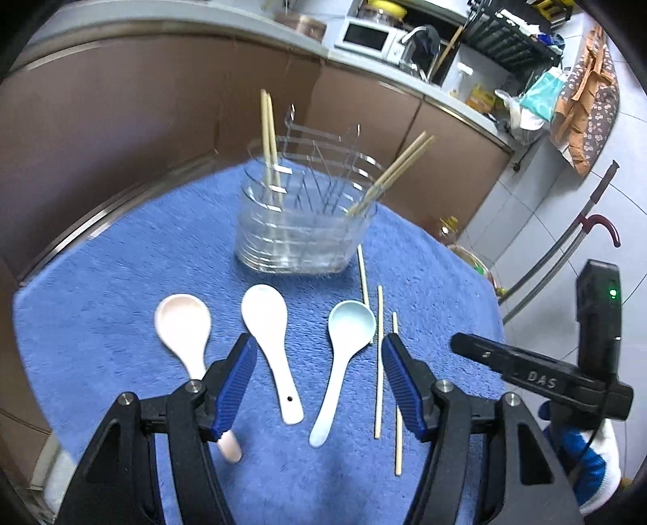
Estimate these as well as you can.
> Give the depth of the pale blue spoon located at (343, 347) relative to the camera.
24 cm
> The white spoon located at (268, 331) vs the pink spoon located at (184, 327), which is nearer the lens?
the pink spoon
> What's the straight distance from the spot at (382, 371) over to the pink spoon located at (184, 327)?
20 cm
